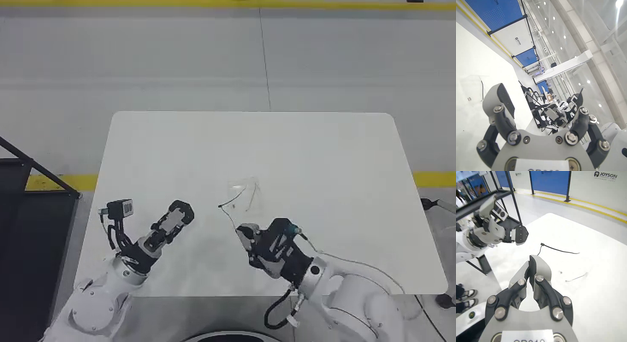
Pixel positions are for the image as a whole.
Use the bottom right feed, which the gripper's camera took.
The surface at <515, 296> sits 8 cm from the camera.
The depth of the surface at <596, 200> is 173 cm.
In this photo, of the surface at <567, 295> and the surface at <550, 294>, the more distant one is the surface at <567, 295>.
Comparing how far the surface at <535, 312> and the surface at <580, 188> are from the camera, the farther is the surface at <580, 188>.
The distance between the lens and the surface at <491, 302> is 6 cm.
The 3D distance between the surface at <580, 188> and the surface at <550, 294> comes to 248 cm.
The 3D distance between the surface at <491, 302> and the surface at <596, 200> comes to 243 cm.
